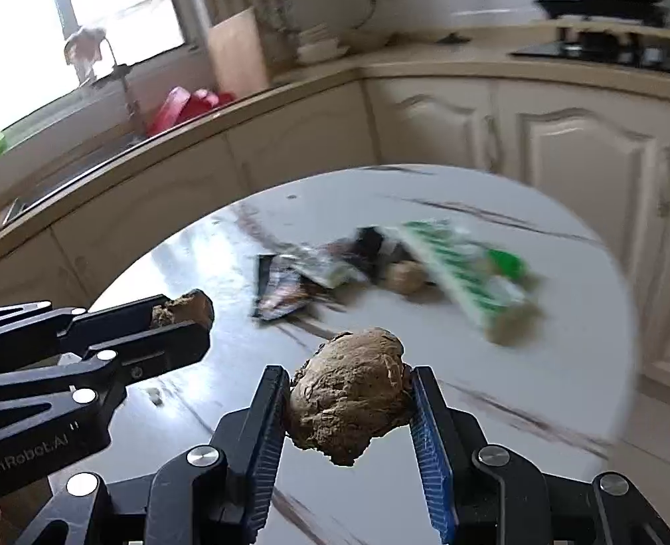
Which lies at the greater depth: the larger brown paper wad near (350, 391) or point (361, 525)? Tell me briefly.
Probably point (361, 525).
Which lies at the greater depth: point (267, 340) or point (217, 291)? Tell me briefly.
Probably point (217, 291).
Which lies at the greater depth: point (633, 438) or point (433, 270)? Tell me briefly.
Probably point (633, 438).
Which lies at the greater depth: point (384, 320) or point (135, 202)? Tell me briefly.
Probably point (135, 202).
